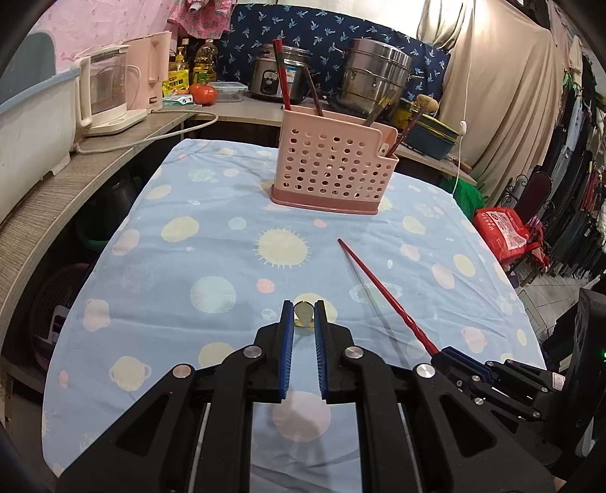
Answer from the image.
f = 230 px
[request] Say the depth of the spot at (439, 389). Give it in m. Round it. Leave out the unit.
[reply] 0.05
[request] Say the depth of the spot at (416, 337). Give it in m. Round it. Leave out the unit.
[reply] 0.23
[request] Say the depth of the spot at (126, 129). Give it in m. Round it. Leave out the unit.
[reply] 0.37
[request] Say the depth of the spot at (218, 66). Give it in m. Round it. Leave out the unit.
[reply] 0.92
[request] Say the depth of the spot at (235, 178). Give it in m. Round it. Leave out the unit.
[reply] 0.40
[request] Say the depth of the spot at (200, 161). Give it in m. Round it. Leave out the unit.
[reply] 0.42
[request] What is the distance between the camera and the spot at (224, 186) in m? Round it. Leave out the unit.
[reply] 0.37
